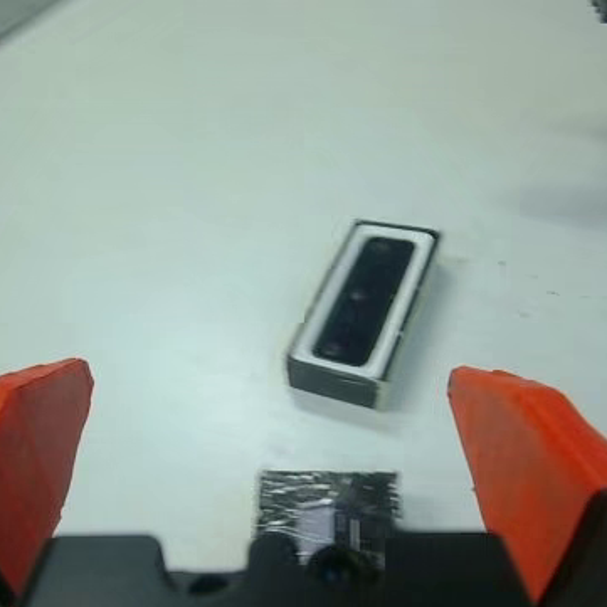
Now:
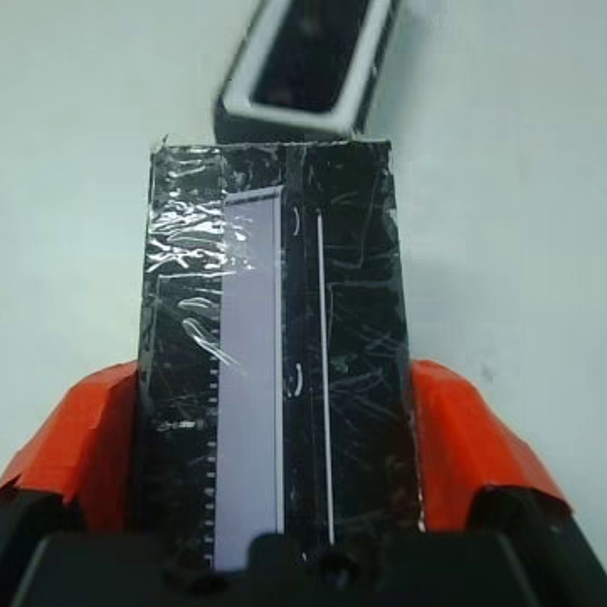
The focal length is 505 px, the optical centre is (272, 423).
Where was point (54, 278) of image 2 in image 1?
[167, 461]
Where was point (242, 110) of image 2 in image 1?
[305, 358]
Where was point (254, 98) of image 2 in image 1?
[314, 350]
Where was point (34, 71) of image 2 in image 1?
[169, 306]
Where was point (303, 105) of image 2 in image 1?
[346, 360]
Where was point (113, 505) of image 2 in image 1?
out of view
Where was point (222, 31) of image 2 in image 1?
[301, 281]
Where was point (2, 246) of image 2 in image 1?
[136, 435]
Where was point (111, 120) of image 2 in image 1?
[218, 346]
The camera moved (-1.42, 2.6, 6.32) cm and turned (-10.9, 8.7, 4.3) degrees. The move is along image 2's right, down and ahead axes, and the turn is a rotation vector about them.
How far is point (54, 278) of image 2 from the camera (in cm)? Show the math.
Same point in image 1: (167, 461)
Lens distortion: small
With the camera's turn undone = (167, 461) rotated by (10.9, -8.7, -4.3) degrees = (83, 375)
Disparity in y = 375 − 278 = 97 px
Pixels from centre = 375 − 423 = -48 px
Depth = (focal length × move down − pixels from centre × move ahead) ÷ disparity = (505 × 2.6 − (-48) × 6.32) ÷ 97 = (1313 − (-303.36)) ÷ 97 = 1616.36 ÷ 97 = 16.7 cm
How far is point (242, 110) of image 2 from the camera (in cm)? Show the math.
Same point in image 1: (305, 358)
Lens distortion: small
With the camera's turn undone = (305, 358) rotated by (10.9, -8.7, -4.3) degrees = (219, 257)
Disparity in y = 257 − 110 = 147 px
Pixels from centre = 257 − 423 = -166 px
Depth = (focal length × move down − pixels from centre × move ahead) ÷ disparity = (505 × 2.6 − (-166) × 6.32) ÷ 147 = (1313 − (-1049.12)) ÷ 147 = 2362.12 ÷ 147 = 16.1 cm
